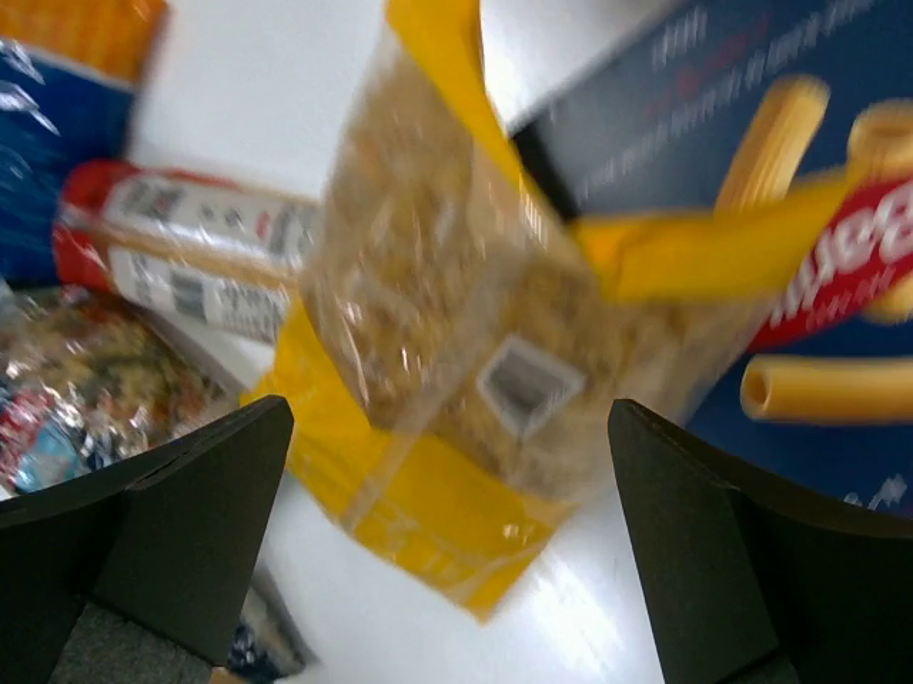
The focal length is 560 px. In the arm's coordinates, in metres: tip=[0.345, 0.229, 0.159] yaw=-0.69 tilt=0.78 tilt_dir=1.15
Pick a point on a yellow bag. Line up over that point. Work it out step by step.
Yellow bag: at (461, 345)
Where the gripper would land: (480, 382)
Error right in the picture ≈ -0.006 m
Error up in the picture ≈ 0.013 m
Picture right, in the arm's axes = (cos(yaw), sin(yaw)) = (cos(-0.69), sin(-0.69)) = (0.771, -0.637)
Picture up, in the arm's axes = (-sin(yaw), cos(yaw)) = (0.637, 0.771)
Move = error right * picture right + error up * picture up = -0.006 * (0.771, -0.637) + 0.013 * (0.637, 0.771) = (0.004, 0.014) m
Goal = tip + move = (0.345, 0.229) + (0.004, 0.014) = (0.349, 0.243) m
Length of the move = sqrt(0.004^2 + 0.014^2) = 0.015 m
Already lined up (within 0.02 m)? 0.015 < 0.02, so yes
